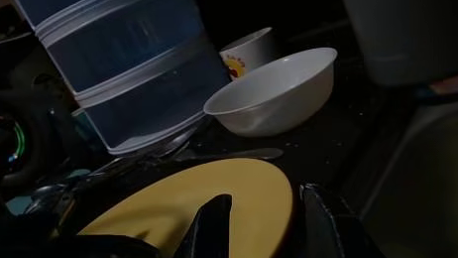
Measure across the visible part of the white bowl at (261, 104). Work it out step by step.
Real size ≈ 12.5 cm
Endpoints: (223, 125), (332, 67)
Apparent size = √((332 - 223)² + (125 - 67)²) = 123 px
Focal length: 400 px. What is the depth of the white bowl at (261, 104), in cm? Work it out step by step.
Distance = focal length · real size / apparent size = 400 · 12.5 / 123 = 40.7 cm
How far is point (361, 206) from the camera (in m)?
0.302
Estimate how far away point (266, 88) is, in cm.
50.2
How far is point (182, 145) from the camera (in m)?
0.517
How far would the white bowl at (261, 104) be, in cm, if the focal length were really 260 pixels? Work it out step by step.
Distance = focal length · real size / apparent size = 260 · 12.5 / 123 = 26.4 cm
